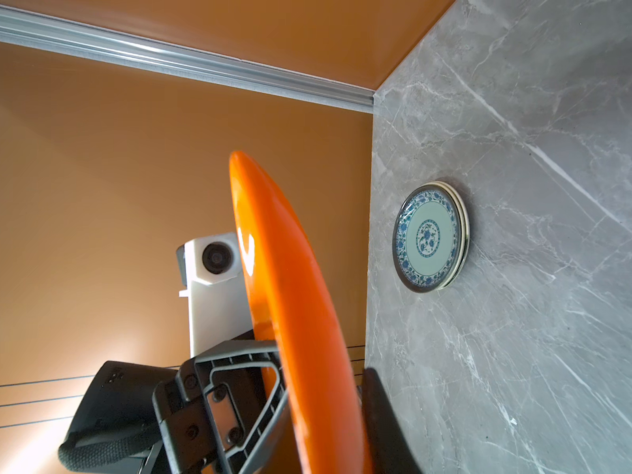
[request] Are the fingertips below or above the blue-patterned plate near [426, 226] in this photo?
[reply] The fingertips appear below the blue-patterned plate near [426, 226] in the photo.
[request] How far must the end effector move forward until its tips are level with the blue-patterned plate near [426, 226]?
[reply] The blue-patterned plate near [426, 226] is 30.9 centimetres ahead.
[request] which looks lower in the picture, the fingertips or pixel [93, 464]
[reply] Pixel [93, 464] is lower in the picture.
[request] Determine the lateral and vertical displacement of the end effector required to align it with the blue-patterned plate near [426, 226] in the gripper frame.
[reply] Move 13.1 centimetres to the right and 9.4 centimetres down.
